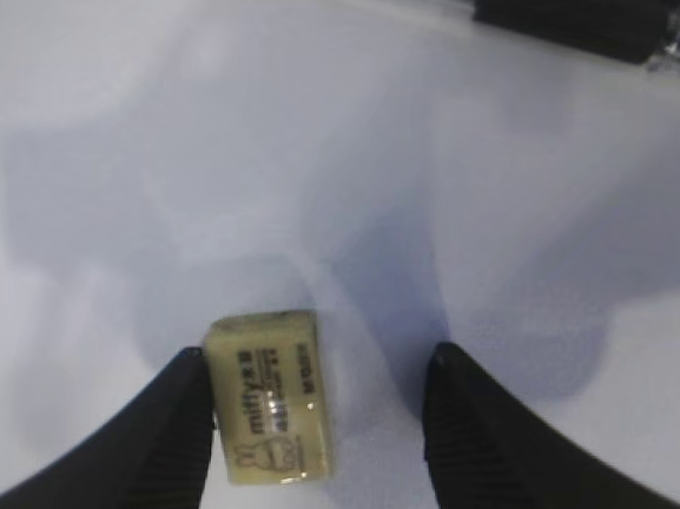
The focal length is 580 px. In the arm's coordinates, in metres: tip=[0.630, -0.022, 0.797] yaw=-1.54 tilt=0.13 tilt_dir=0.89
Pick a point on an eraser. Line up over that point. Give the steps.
Eraser: at (263, 359)
Where the gripper would land: (314, 361)
Error right in the picture ≈ -0.009 m
Error up in the picture ≈ 0.005 m
Picture right, in the arm's axes = (cos(yaw), sin(yaw)) = (cos(-1.54), sin(-1.54)) = (0.031, -1.000)
Picture up, in the arm's axes = (-sin(yaw), cos(yaw)) = (1.000, 0.031)
Move = error right × picture right + error up × picture up = -0.009 × (0.031, -1.000) + 0.005 × (1.000, 0.031) = (0.005, 0.009) m
Target = tip + move = (0.630, -0.022) + (0.005, 0.009) = (0.635, -0.013) m
Length of the move = √(0.005² + 0.009²) = 0.010 m
Lined up already (within 0.02 m)? 0.010 < 0.02, so yes
